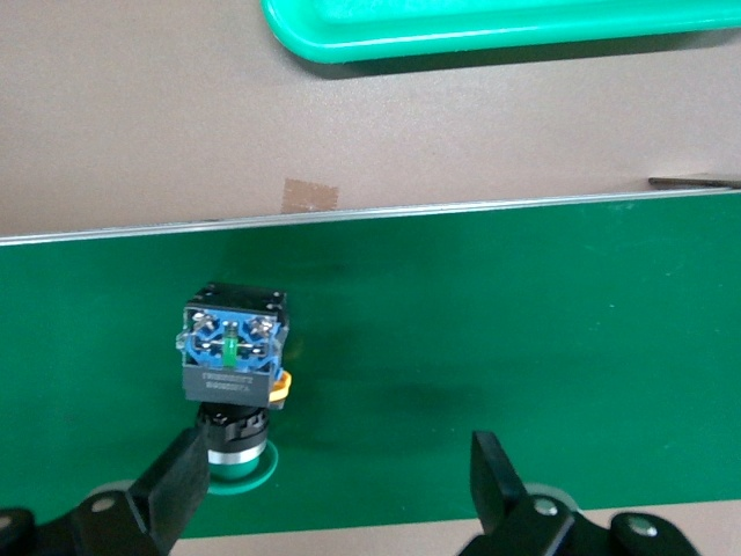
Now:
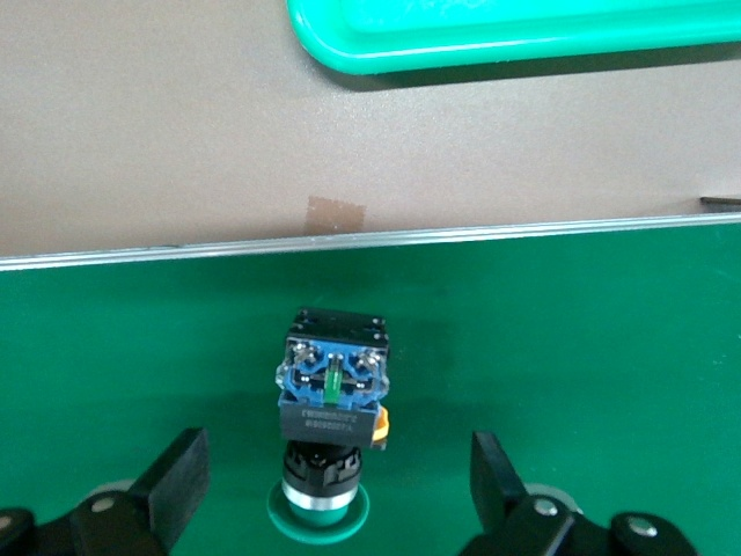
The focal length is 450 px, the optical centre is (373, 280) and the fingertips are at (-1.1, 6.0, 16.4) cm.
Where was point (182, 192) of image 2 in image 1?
[164, 176]
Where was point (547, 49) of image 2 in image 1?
[502, 39]
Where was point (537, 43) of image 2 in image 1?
[493, 34]
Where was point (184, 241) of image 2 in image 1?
[165, 220]
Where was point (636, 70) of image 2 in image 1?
[587, 59]
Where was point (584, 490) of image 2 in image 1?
[548, 464]
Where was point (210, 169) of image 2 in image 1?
[190, 154]
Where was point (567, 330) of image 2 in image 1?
[521, 299]
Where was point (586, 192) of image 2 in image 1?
[544, 174]
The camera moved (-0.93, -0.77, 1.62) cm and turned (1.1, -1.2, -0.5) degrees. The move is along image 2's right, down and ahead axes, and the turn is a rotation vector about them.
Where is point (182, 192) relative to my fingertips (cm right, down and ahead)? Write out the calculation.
Match in image 1: (164, 176)
Lens distortion: small
With the camera's turn undone = (164, 176) rotated by (-1.1, 1.2, 0.5) degrees = (177, 184)
Disparity in y = 184 - 192 = -8 px, too small to triangulate
Depth: about 22.8 cm
Right of the camera = (x - centre x) * depth / focal length = (182 - 373) * 22.8 / 450 = -9.7 cm
Down from the camera = (y - centre y) * depth / focal length = (192 - 280) * 22.8 / 450 = -4.5 cm
From the fingertips = (right, down, depth) - fingertips = (-9.7, -4.5, 22.8) - (-1.1, 6.0, 16.4) = (-8.6, -10.5, 6.4) cm
Between the fingers? no
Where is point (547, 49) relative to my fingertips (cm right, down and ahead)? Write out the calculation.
Match in image 1: (502, 39)
Lens distortion: small
With the camera's turn undone = (502, 39) rotated by (-1.1, 1.2, 0.5) degrees = (513, 50)
Disparity in x = 513 - 547 = -34 px
Pixels from centre = 513 - 373 = 140 px
Depth = (focal length * move right - pixels from centre * move ahead) / disparity = (450 * (-0.93) - 140 * 1.62) / (-34) = (-418.5 - 226.8) / (-34) = -645.3 / (-34) = 19.0 cm
Right of the camera: about 7.4 cm
Down from the camera: about -9.9 cm
From the fingertips = (right, down, depth) - fingertips = (7.4, -9.9, 19.0) - (-1.1, 6.0, 16.4) = (8.5, -15.9, 2.6) cm
Between the fingers? no
